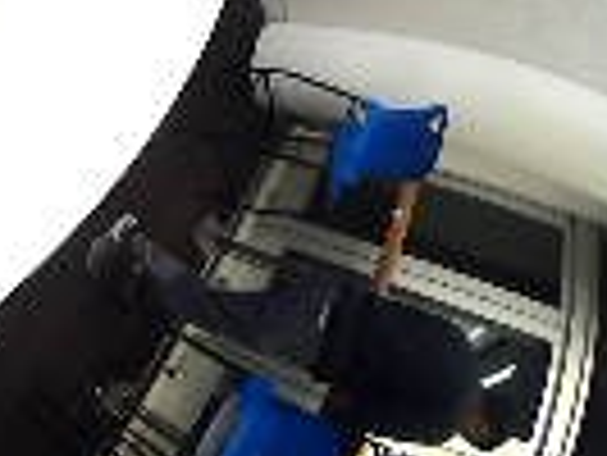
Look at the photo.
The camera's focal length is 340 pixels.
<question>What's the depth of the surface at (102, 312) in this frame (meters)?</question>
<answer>1.33</answer>
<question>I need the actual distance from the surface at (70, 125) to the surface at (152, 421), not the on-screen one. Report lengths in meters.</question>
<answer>2.14</answer>
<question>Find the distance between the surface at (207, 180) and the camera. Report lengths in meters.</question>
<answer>1.91</answer>
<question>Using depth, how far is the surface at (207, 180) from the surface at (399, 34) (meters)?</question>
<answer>1.34</answer>
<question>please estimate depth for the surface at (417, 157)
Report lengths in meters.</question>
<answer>1.22</answer>
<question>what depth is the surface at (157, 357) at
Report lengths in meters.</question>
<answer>1.88</answer>
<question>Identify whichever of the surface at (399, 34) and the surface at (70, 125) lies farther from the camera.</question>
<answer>surface at (399, 34)</answer>
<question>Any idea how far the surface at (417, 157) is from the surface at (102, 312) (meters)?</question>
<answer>1.45</answer>
